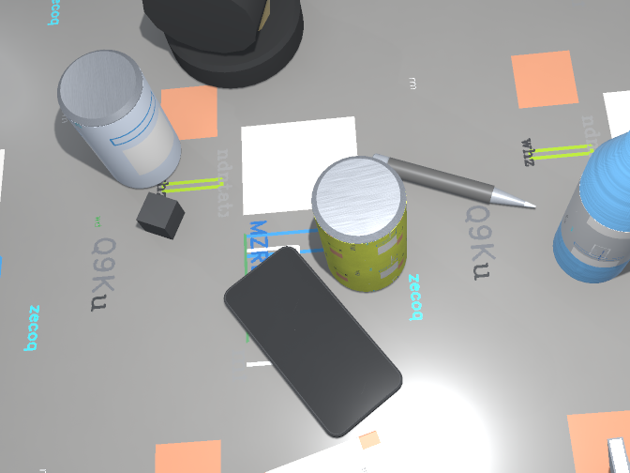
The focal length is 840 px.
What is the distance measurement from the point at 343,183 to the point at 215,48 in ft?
0.69

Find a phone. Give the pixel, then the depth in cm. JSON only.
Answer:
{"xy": [313, 341], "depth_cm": 66.4}

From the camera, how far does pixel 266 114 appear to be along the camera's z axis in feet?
2.46

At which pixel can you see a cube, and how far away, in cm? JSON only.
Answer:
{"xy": [160, 216], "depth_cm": 69.6}

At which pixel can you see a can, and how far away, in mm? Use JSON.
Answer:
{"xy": [119, 117], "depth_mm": 626}

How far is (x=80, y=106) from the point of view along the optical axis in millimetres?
629

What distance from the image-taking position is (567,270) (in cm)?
66.4

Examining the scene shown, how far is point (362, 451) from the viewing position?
550mm

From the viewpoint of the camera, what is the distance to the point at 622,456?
0.43 meters

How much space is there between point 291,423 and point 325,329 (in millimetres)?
77

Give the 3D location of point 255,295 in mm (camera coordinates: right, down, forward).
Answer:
(-48, 47, 683)

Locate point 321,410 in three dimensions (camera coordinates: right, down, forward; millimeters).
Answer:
(5, 133, 644)

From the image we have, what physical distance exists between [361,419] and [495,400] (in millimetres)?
104

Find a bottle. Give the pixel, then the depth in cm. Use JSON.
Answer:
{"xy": [626, 188], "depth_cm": 52.0}

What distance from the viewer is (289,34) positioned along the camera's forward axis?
73.7 cm

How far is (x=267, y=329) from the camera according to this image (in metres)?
0.67

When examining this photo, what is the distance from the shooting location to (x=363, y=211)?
57.5cm

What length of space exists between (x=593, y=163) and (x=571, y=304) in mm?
156
